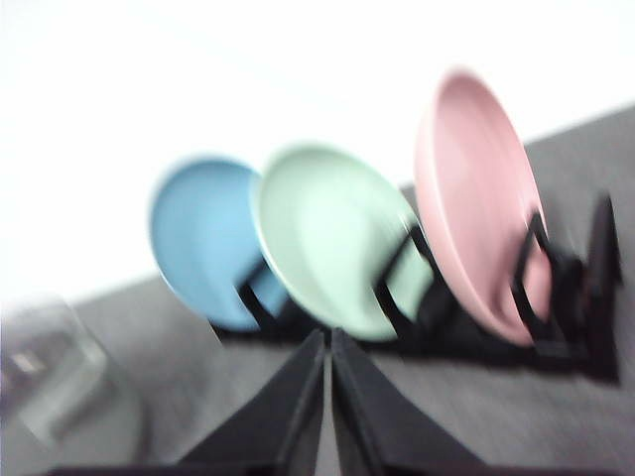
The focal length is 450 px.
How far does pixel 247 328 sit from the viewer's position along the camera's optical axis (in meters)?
0.50

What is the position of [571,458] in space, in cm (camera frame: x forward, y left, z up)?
(26.6, -14.5, -13.1)

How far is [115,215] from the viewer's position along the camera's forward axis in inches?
31.93

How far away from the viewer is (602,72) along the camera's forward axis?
641 millimetres

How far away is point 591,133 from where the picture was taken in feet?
2.09

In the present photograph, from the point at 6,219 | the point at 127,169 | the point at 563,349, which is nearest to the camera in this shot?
the point at 563,349

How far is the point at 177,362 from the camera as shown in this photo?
52.8 centimetres

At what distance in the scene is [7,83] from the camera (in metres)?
0.72

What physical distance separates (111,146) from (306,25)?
1.249ft

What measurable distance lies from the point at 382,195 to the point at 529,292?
19.0 centimetres

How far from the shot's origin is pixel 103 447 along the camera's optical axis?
0.35 meters

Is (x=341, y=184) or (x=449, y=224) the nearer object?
(x=449, y=224)

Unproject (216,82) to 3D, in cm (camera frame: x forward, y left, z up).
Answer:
(70.5, 17.2, 24.2)

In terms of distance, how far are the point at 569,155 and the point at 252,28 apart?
483 mm

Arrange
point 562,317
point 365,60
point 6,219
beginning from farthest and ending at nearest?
point 6,219 → point 365,60 → point 562,317

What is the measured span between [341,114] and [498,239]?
39.4 cm

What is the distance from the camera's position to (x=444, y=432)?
0.249 ft

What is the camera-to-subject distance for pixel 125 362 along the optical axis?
57.7 centimetres

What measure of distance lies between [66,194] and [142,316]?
11.44 inches

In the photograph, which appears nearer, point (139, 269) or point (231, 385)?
point (231, 385)

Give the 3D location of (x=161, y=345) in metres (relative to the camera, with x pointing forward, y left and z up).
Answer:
(0.579, 0.212, -0.140)

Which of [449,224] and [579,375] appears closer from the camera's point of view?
[449,224]

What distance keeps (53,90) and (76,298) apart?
38.4cm
